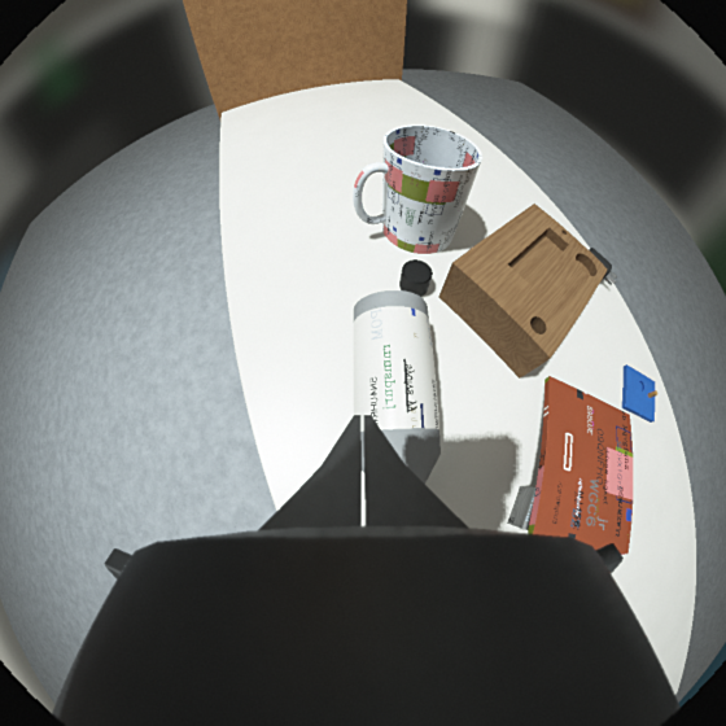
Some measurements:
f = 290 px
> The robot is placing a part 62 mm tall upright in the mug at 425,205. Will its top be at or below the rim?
yes
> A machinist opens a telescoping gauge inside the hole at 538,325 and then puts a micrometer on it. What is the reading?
17 mm
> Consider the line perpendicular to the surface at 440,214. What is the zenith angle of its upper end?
88°
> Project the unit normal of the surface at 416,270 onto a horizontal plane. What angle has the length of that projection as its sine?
0°
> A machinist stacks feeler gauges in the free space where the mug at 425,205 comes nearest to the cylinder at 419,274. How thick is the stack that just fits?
31 mm
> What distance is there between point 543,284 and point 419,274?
125 mm
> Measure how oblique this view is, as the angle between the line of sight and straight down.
19°
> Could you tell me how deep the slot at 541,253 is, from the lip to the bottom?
14 mm
